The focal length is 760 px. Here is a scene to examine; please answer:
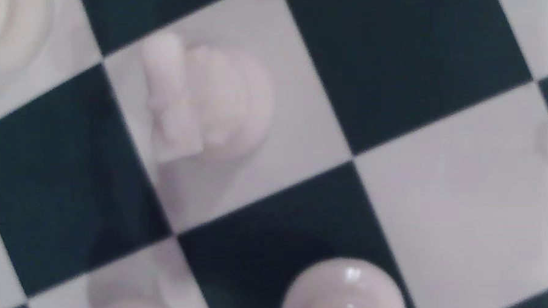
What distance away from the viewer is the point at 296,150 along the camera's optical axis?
0.141 m

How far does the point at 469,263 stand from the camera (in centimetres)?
13.7

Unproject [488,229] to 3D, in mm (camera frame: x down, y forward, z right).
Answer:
(14, 136, 40)

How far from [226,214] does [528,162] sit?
58 mm

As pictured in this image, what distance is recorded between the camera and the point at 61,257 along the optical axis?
14.8 centimetres

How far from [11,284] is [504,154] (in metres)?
0.104

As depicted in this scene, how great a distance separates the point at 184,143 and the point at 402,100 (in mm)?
49

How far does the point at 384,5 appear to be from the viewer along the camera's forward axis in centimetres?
13.8

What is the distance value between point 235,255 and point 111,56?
46 mm

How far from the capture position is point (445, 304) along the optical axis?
13.7cm

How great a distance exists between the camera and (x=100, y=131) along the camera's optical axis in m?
0.146

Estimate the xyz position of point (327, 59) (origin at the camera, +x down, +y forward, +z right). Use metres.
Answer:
(-0.018, 0.139, 0.010)

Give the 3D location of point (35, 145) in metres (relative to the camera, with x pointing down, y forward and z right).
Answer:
(-0.002, 0.148, -0.049)

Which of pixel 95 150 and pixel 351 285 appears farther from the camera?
pixel 95 150

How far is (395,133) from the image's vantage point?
0.138m

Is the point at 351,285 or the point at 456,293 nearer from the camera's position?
the point at 351,285

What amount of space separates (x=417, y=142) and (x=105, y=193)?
0.201ft

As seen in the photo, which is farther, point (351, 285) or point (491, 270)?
point (491, 270)

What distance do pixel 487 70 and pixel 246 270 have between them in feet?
0.194

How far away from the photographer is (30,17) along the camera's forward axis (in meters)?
0.140

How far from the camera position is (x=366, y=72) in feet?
0.454
